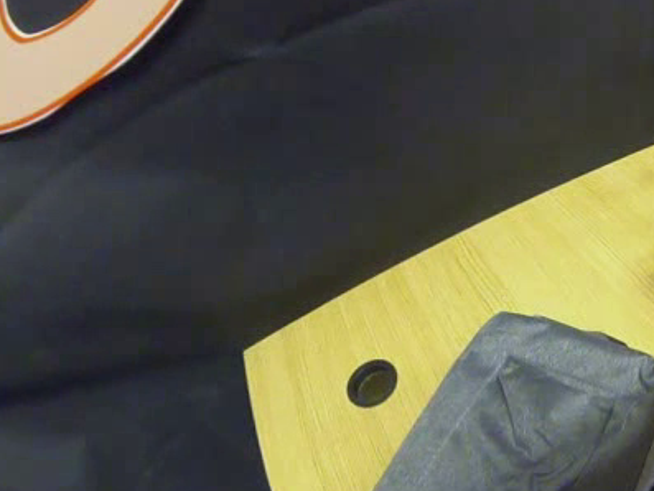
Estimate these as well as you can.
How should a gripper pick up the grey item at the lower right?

Grip a fold or edge of it firmly and lift slowly, since it looks soft and may sag.

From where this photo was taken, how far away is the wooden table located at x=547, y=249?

51.4 cm.

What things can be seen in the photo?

A table, a grey fabric item, a dark backdrop and part of an orange-outlined shape

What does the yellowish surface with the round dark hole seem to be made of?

It seems to be made of wood or a wood-look laminate, as it has a visible grain.

